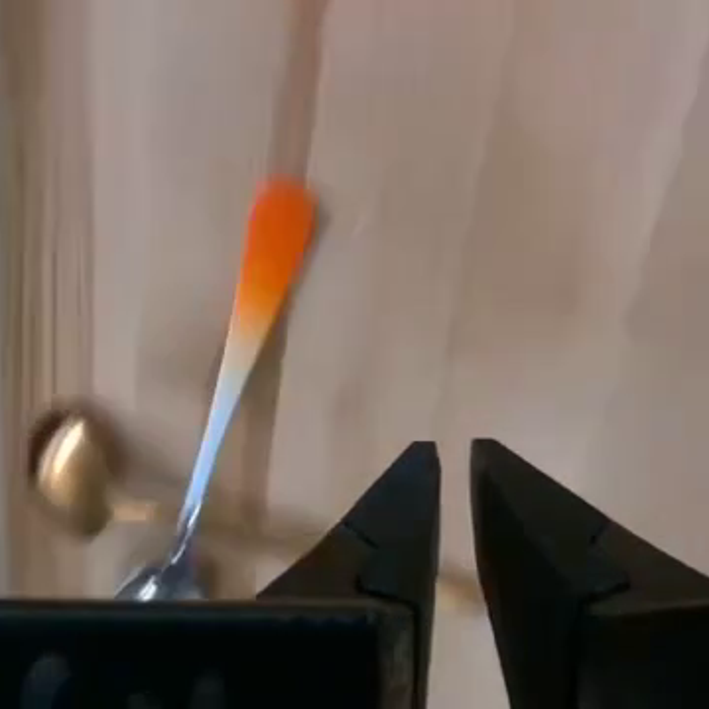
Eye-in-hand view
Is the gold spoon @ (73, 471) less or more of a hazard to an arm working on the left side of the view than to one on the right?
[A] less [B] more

[B]

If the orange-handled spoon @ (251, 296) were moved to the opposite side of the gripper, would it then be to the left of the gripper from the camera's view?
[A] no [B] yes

[A]

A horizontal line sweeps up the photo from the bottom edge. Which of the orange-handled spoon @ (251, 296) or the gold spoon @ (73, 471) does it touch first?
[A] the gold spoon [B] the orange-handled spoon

[A]

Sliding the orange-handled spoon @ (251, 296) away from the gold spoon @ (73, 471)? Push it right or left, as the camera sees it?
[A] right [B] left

[A]

